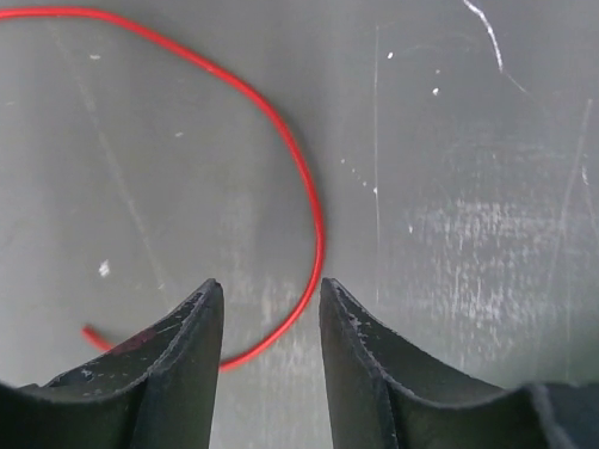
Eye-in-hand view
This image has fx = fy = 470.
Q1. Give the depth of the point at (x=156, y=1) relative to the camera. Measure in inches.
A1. Roughly 7.0in

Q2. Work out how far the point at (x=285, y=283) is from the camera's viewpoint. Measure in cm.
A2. Roughly 19.7cm

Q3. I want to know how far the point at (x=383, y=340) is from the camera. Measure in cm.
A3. Roughly 9.4cm

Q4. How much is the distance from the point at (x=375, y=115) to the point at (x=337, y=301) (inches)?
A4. Roughly 3.4in

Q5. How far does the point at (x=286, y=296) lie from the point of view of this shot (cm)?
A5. Roughly 19.8cm

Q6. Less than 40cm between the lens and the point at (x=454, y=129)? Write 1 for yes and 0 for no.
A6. 1

